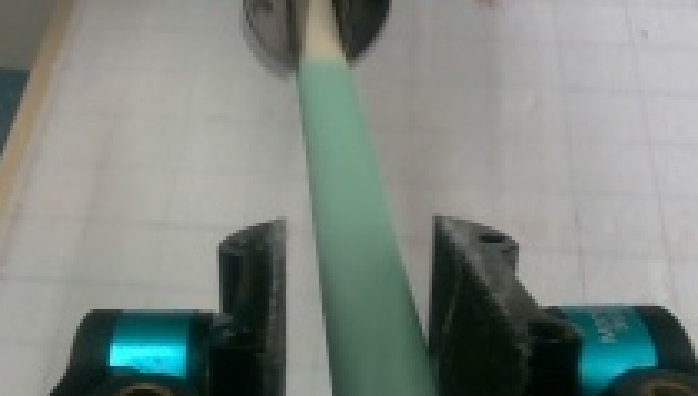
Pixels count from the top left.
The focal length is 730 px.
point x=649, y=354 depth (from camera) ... 75mm
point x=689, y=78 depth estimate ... 242mm
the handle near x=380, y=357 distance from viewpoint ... 85mm
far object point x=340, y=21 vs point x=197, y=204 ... point x=197, y=204
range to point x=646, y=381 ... 70mm
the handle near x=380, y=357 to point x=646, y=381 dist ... 29mm
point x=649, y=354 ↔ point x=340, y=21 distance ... 83mm
